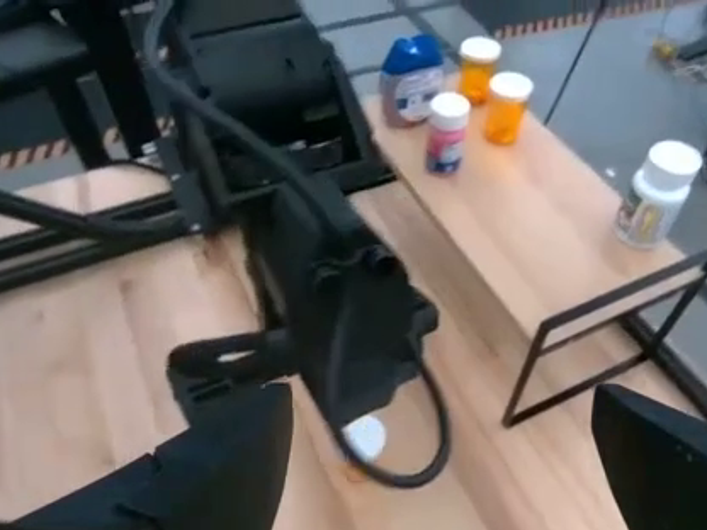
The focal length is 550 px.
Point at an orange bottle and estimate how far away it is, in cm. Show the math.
Pixel: (512, 85)
Edge pixels: (504, 142), (513, 72)
Size in the image = √((513 - 504)² + (142 - 72)²) = 71 px
True size ≈ 8.4 cm
Depth = focal length · true size / size in the image = 550 · 8.4 / 71 = 65.1 cm
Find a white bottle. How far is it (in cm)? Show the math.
Pixel: (651, 204)
Edge pixels: (631, 245), (682, 143)
Size in the image = √((682 - 631)² + (245 - 143)²) = 114 px
True size ≈ 10.1 cm
Depth = focal length · true size / size in the image = 550 · 10.1 / 114 = 48.7 cm
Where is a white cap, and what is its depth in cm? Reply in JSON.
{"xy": [675, 160], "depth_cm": 48.3}
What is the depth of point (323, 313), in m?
0.234
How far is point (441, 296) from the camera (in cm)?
68.5
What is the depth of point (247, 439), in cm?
8.1
